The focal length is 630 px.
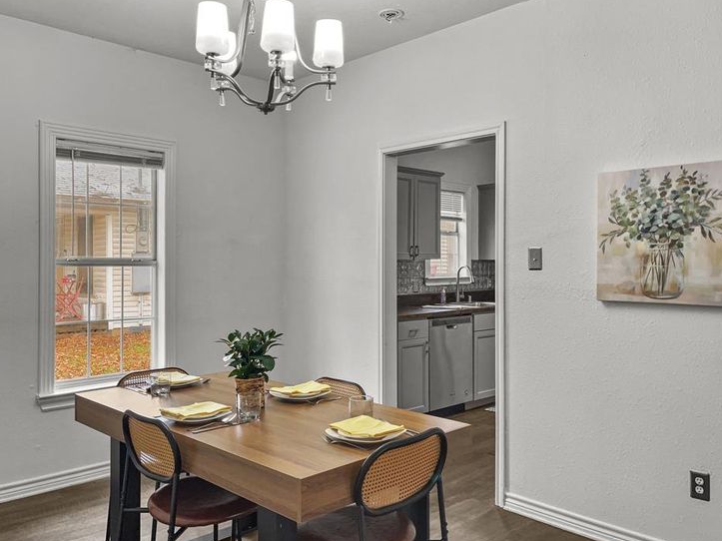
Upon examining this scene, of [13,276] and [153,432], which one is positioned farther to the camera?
[13,276]

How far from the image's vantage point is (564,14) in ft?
10.8

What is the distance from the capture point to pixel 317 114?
481 centimetres

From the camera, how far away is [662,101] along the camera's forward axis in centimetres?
295

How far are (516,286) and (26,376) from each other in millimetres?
2956

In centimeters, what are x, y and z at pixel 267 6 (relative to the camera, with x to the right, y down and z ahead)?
(-34, -96, 228)

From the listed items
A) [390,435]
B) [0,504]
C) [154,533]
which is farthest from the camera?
[0,504]

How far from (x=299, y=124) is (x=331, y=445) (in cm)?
336

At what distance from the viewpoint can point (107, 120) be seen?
4.10 meters

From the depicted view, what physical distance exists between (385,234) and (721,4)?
2.30 metres

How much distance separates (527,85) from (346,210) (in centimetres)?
163

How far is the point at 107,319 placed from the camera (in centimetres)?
420

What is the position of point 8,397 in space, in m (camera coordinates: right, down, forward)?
(-2.09, 0.76, 3.72)

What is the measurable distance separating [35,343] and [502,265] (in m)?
2.83

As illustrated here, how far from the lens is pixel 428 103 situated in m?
3.99

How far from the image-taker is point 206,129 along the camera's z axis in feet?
15.1

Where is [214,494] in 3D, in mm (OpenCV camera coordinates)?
(-602, 919, 2573)

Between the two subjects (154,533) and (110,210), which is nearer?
(154,533)

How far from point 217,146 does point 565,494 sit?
10.8 feet

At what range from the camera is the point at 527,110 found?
3.46 metres

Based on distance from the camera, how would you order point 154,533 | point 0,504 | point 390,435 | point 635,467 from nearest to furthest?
1. point 390,435
2. point 154,533
3. point 635,467
4. point 0,504

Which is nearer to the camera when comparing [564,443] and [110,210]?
[564,443]

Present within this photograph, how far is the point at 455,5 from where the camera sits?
3.52 m
